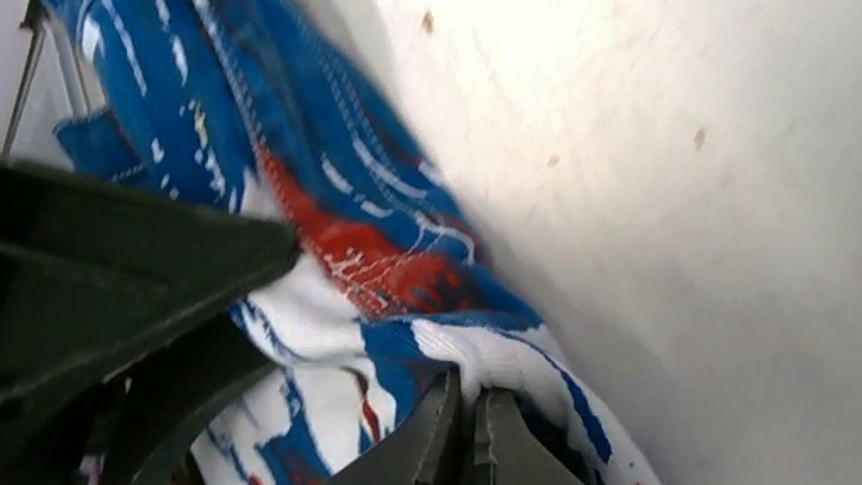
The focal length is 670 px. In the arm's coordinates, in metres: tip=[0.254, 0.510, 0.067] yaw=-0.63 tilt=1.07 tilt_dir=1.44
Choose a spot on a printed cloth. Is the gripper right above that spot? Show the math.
Printed cloth: pixel (237, 112)
Spot straight below the gripper: (580, 377)
Error right in the picture ≈ -0.085 m
Error up in the picture ≈ 0.076 m
Picture right, in the arm's axes = (cos(yaw), sin(yaw)) = (cos(-0.63), sin(-0.63)) = (0.808, -0.589)
Picture up, in the arm's axes = (-sin(yaw), cos(yaw)) = (0.589, 0.808)
Move = error right × picture right + error up × picture up = -0.085 × (0.808, -0.589) + 0.076 × (0.589, 0.808) = (-0.024, 0.111) m
Goal = tip + move = (0.254, 0.510) + (-0.024, 0.111) = (0.230, 0.621) m
Distance to move = √((-0.024)² + 0.111²) = 0.114 m
Lined up (within 0.02 m)? 0.114 ≥ 0.02, so no
